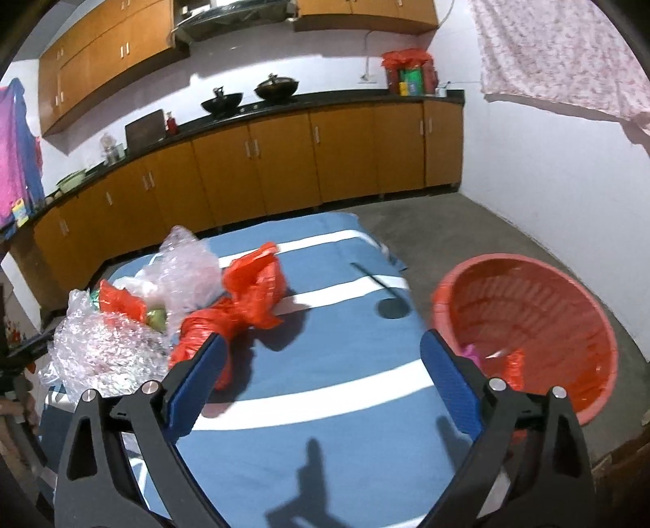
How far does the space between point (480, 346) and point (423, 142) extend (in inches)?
62.51

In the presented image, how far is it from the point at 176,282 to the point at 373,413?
0.209m

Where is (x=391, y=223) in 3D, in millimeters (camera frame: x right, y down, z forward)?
(405, -251, 1483)

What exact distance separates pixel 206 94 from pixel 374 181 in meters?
1.522

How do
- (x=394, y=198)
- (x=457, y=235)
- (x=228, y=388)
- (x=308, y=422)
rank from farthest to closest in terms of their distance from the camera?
1. (x=394, y=198)
2. (x=457, y=235)
3. (x=228, y=388)
4. (x=308, y=422)

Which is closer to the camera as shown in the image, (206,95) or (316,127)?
(316,127)

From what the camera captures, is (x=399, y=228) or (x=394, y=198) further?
(x=394, y=198)

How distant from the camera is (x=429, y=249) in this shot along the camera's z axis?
121.3 centimetres

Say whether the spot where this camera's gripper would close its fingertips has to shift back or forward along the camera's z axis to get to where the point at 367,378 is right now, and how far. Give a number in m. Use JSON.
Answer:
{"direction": "forward", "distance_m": 0.064}

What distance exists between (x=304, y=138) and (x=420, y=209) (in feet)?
2.933

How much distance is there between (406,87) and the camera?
148.9 cm

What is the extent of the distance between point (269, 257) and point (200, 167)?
1472 millimetres

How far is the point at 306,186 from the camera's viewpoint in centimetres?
157.7

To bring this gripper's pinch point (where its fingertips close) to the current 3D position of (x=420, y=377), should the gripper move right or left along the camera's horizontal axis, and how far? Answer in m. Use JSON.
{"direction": "right", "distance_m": 0.078}

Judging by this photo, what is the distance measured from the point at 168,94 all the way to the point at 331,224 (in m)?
2.091

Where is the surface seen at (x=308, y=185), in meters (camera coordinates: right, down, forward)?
(-0.105, -0.513, 1.577)

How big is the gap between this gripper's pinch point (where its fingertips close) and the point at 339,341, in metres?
0.110

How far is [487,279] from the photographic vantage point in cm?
31.8

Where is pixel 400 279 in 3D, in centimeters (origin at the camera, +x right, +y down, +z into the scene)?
(9.6, 2.0, 30.9)

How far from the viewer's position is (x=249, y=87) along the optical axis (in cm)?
155.2

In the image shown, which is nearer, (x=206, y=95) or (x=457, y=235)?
(x=457, y=235)

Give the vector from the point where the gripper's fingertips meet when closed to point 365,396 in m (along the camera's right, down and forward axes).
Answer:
(0.032, 0.069, 0.050)

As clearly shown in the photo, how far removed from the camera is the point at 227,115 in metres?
1.415

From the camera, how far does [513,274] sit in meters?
0.305

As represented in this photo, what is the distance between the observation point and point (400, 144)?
1.509m

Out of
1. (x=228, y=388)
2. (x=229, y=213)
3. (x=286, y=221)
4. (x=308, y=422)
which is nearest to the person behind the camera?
(x=308, y=422)

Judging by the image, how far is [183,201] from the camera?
144.4 centimetres
